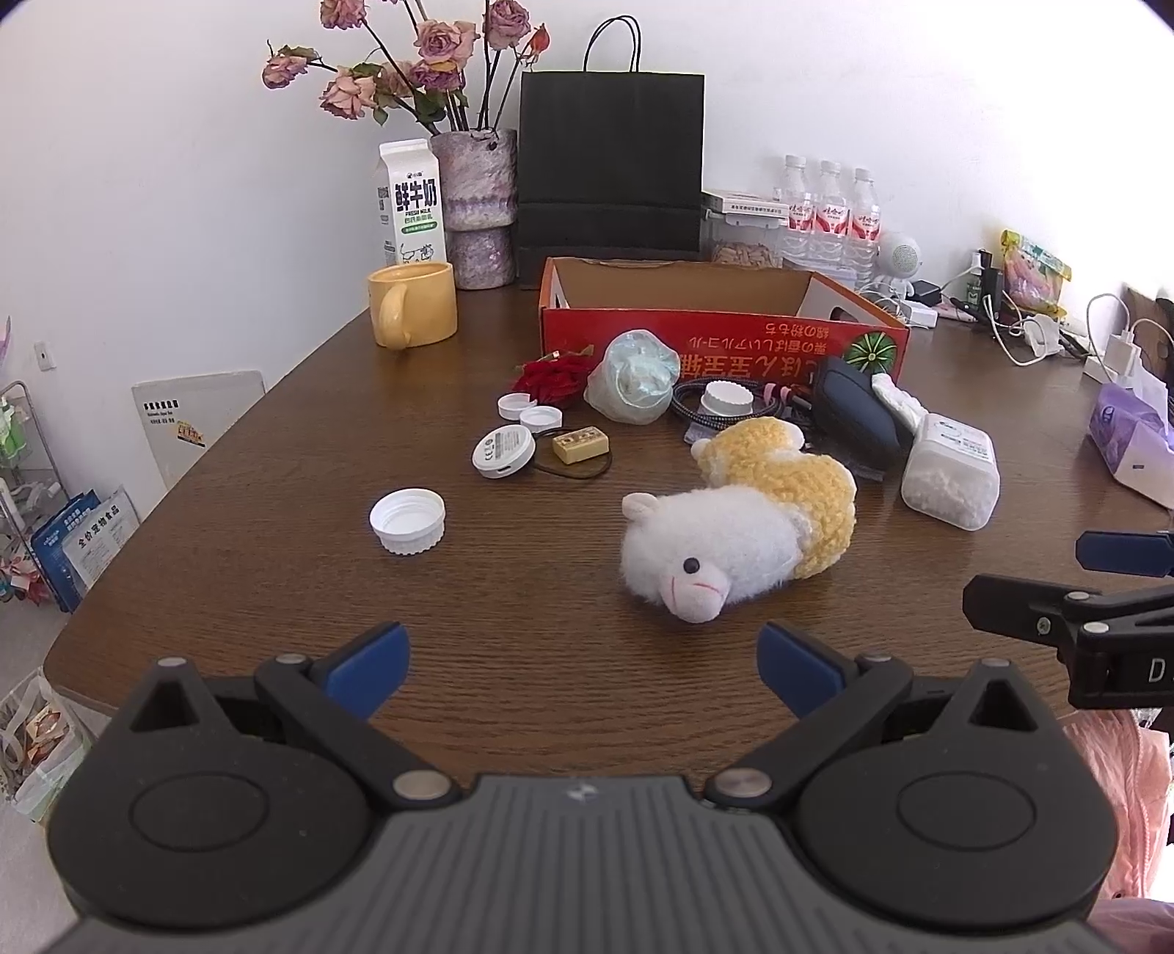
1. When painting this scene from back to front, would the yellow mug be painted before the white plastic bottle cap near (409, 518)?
yes
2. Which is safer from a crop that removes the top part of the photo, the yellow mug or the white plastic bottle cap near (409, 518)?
the white plastic bottle cap
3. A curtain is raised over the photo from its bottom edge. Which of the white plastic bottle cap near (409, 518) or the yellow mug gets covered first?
the white plastic bottle cap
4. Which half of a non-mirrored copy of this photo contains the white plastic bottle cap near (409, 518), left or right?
left
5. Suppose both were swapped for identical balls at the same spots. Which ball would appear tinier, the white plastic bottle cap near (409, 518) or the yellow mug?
the yellow mug
